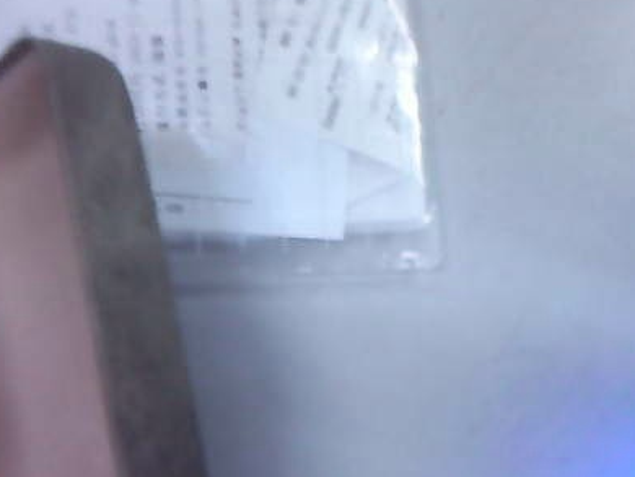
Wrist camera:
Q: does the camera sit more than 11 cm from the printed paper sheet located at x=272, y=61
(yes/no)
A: Yes
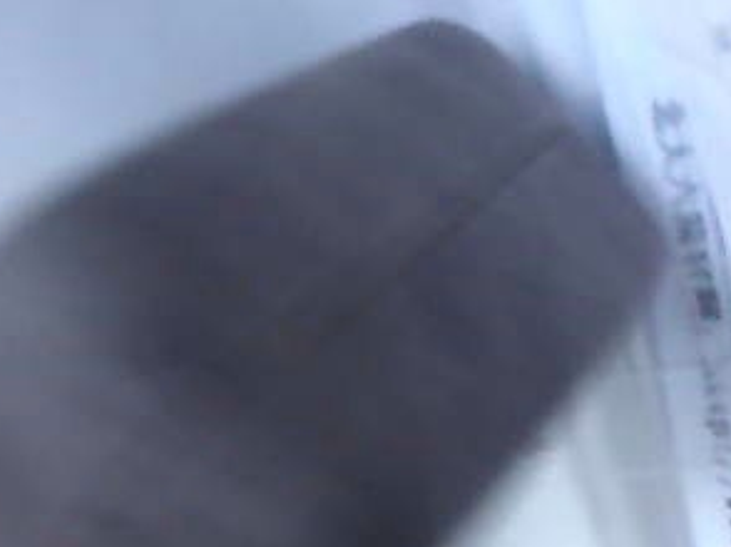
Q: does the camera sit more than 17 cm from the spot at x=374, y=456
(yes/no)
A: No
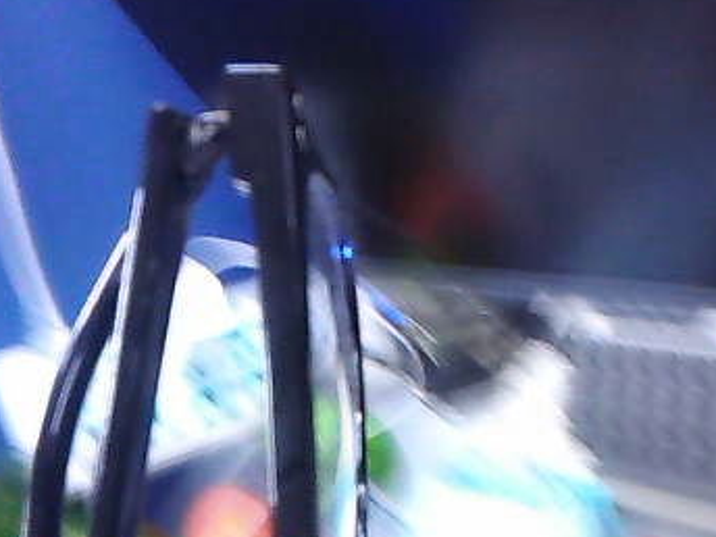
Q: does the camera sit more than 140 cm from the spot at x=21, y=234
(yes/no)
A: No
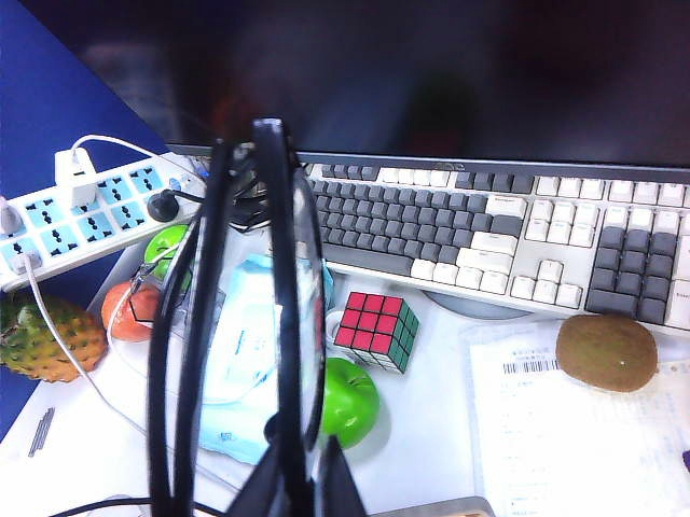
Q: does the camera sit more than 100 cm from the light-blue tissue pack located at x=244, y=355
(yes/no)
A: No
